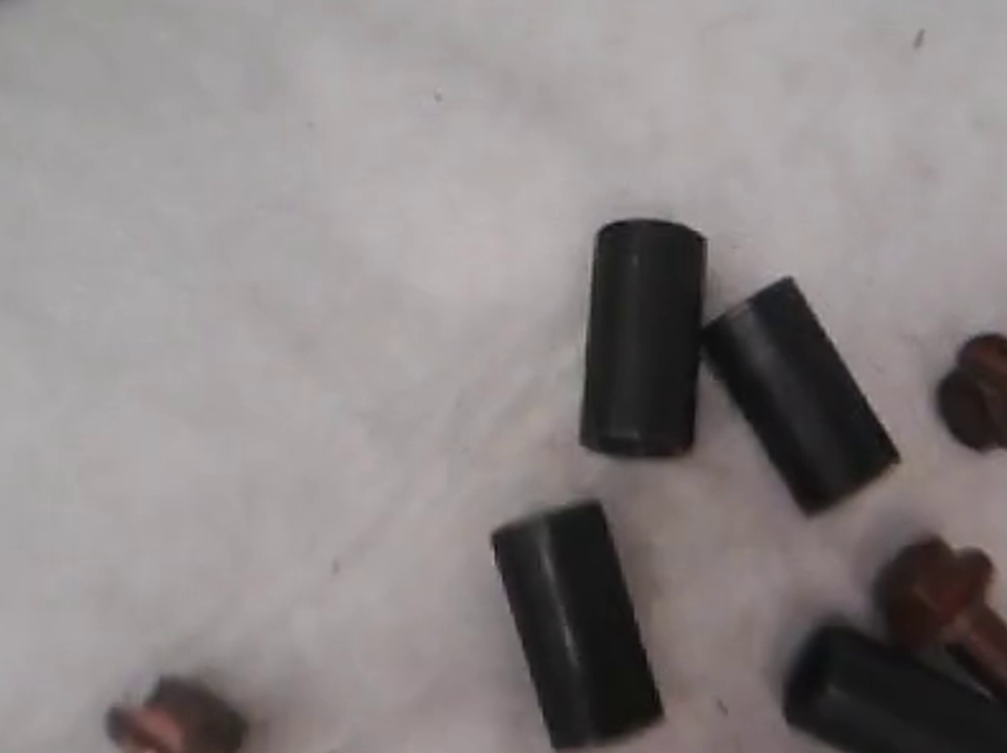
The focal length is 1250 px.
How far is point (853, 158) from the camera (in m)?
0.211
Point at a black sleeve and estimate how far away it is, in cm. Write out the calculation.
Position in the image: (574, 624)
Edges: (543, 513), (612, 742)
Size in the image = √((612 - 543)² + (742 - 513)²) = 239 px
True size ≈ 3.4 cm
Depth = focal length × true size / size in the image = 1250 × 3.4 / 239 = 17.8 cm
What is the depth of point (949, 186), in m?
0.215
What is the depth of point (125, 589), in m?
0.180
